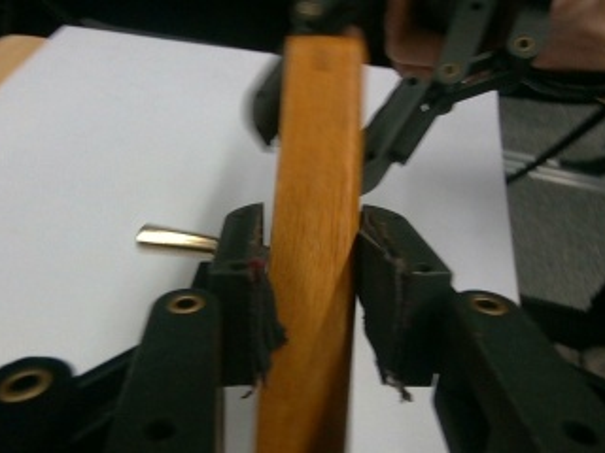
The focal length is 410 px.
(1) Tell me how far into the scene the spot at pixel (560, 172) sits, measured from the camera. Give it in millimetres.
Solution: 1225
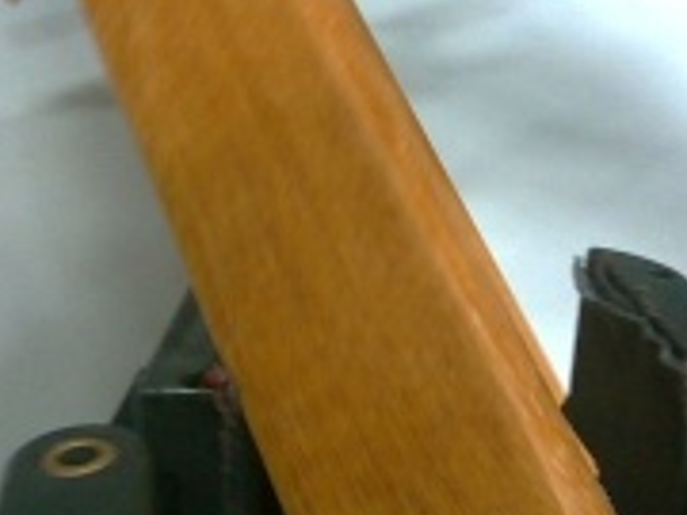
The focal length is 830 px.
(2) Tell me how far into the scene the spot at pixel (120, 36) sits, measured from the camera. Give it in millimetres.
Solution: 96
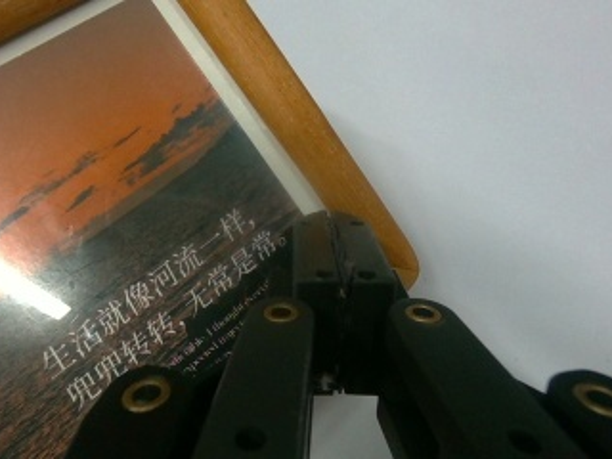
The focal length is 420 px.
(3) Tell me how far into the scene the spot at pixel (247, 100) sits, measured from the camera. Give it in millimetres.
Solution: 108
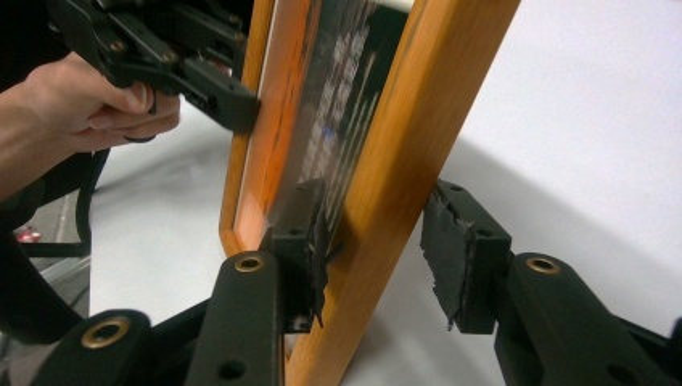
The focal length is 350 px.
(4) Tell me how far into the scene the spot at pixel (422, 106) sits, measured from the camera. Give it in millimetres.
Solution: 77
